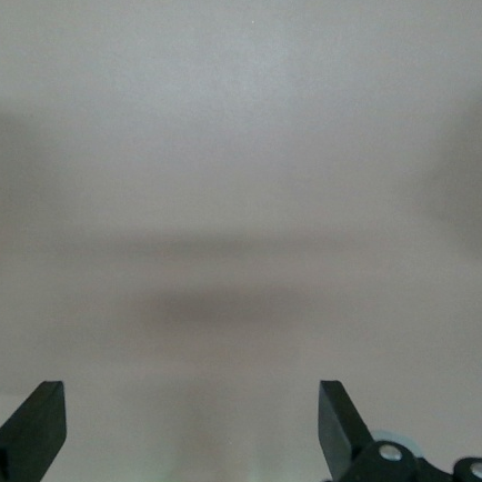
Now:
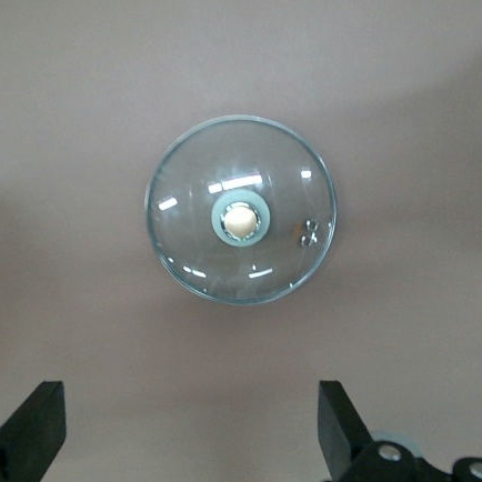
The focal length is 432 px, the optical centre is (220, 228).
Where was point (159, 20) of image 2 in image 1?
out of view
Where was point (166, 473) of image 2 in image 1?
[133, 422]
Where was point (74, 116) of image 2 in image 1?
[116, 51]
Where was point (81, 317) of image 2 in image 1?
[81, 254]
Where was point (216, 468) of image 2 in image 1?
[183, 424]
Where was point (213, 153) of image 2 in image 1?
[246, 117]
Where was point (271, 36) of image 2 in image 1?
[326, 14]
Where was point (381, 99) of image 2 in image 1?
[415, 98]
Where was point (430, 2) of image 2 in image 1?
[480, 15]
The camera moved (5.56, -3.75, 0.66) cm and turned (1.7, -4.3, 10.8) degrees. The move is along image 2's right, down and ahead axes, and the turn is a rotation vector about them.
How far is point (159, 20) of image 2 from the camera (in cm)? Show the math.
Same point in image 1: out of view, so can't triangulate
Depth ~ 49.8 cm
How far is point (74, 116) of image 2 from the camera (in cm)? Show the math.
Same point in image 1: (116, 51)
Lens distortion: small
With the camera's turn undone = (116, 51) rotated by (-1.7, 4.3, -10.8) degrees = (121, 88)
Shift in x = 121 - 74 = 47 px
Pixels from centre = 121 - 220 = -99 px
Depth = (focal length * move right - pixels from centre * move ahead) / shift = (432 * 5.56 - (-99) * 0.66) / 47 = (2401.92 - (-65.34)) / 47 = 2467.26 / 47 = 52.5 cm
